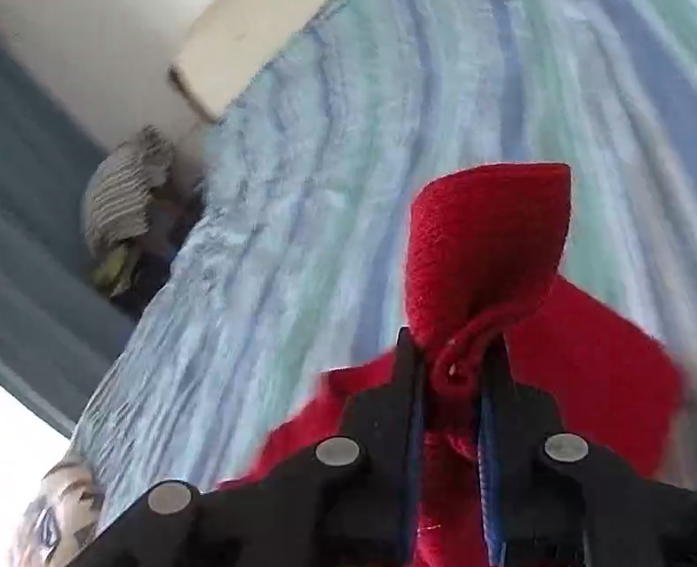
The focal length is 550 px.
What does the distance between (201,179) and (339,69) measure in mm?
1289

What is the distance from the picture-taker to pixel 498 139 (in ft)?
2.170

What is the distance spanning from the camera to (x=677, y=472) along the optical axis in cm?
26.0

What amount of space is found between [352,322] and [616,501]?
0.599 meters

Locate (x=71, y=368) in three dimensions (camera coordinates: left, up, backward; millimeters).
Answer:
(1121, -366, -1985)

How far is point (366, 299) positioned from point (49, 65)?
240.2cm

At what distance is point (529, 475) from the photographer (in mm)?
74

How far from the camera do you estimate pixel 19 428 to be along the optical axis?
195.6 cm

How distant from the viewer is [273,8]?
5.117 ft

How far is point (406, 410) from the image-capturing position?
9.0 cm

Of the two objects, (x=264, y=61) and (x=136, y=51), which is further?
(x=136, y=51)

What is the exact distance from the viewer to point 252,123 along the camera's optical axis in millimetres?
1663

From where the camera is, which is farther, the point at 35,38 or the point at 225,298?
the point at 35,38

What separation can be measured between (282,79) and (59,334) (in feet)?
4.400

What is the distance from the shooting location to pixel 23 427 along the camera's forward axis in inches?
77.36

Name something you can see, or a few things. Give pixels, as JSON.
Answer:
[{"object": "bunched red sleeve cuff", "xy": [484, 250]}]

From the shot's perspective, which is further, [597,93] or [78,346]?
[78,346]

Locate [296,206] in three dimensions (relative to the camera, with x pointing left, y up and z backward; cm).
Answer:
(11.2, 15.9, -114.0)
